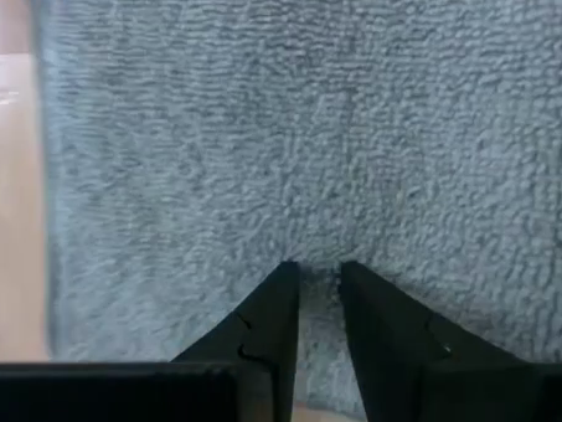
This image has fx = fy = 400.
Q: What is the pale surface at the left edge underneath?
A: The pale surface is under the grey towel.
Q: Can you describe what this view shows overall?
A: A grey, textured cloth that looks like a towel fills most of the view, lying flat on a light, pinkish-tan surface. Two black gripper fingers reach in from the bottom edge, and the picture is a little blurry.
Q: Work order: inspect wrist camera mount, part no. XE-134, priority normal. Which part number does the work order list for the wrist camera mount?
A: XE-134
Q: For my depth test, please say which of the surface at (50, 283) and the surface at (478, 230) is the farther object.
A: the surface at (50, 283)
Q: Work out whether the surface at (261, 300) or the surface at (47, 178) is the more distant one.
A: the surface at (47, 178)
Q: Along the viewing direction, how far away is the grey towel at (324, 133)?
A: 0.104 m
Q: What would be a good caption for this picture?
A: A black gripper poised over a grey towel.
